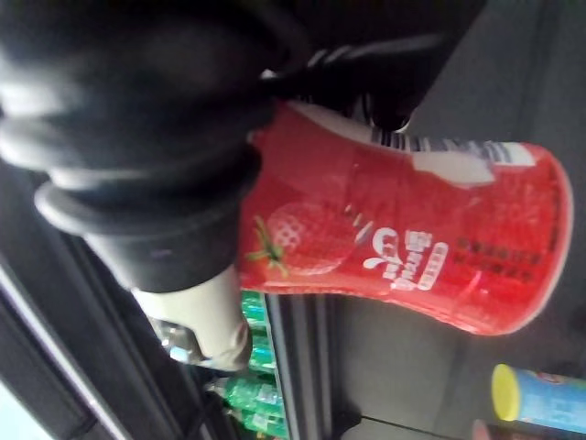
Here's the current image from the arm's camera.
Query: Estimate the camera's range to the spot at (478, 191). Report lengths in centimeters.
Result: About 7.9 cm.
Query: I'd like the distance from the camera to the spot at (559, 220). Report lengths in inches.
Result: About 2.9 in.
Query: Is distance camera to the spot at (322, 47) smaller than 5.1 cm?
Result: No.
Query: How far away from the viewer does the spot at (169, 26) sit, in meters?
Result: About 0.040 m.
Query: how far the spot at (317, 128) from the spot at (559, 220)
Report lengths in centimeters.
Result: About 6.9 cm.
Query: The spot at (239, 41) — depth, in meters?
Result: About 0.048 m.
